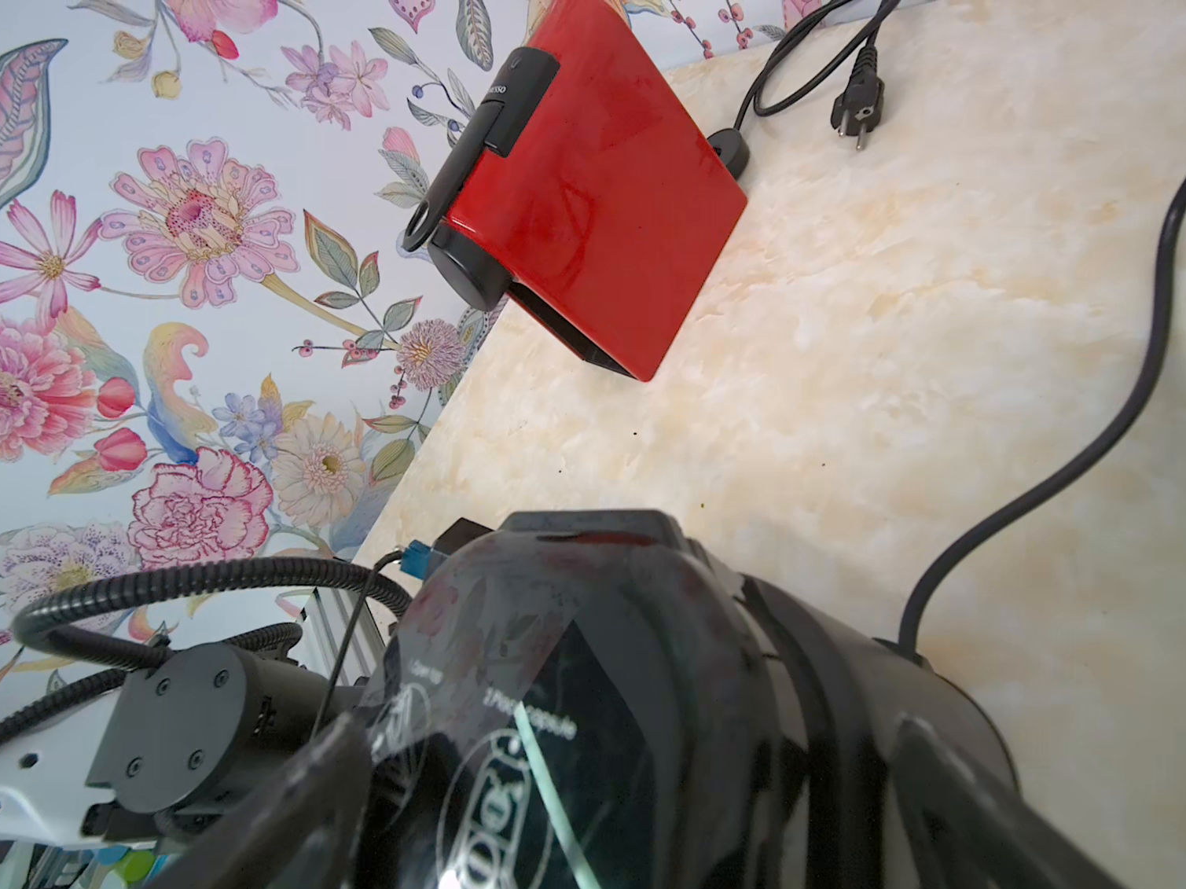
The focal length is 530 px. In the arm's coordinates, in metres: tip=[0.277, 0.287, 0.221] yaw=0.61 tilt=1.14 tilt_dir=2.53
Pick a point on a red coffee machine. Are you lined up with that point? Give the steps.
Red coffee machine: pixel (596, 205)
Going straight down, the gripper lands at: (911, 790)
Gap right in the image ≈ -0.100 m
Gap up in the image ≈ 0.340 m
Image right, in the arm's axes = (cos(yaw), sin(yaw)) = (cos(0.61), sin(0.61)) = (0.820, 0.573)
Image up, in the arm's axes = (-sin(yaw), cos(yaw)) = (-0.573, 0.820)
Move = gap right × image right + gap up × image up = -0.100 × (0.820, 0.573) + 0.340 × (-0.573, 0.820) = (-0.277, 0.222) m
Target = tip + move = (0.277, 0.287) + (-0.277, 0.222) = (0.000, 0.509) m
Length of the move = √((-0.277)² + 0.222²) = 0.355 m
Lined up (within 0.02 m)? 0.355 ≥ 0.02, so no
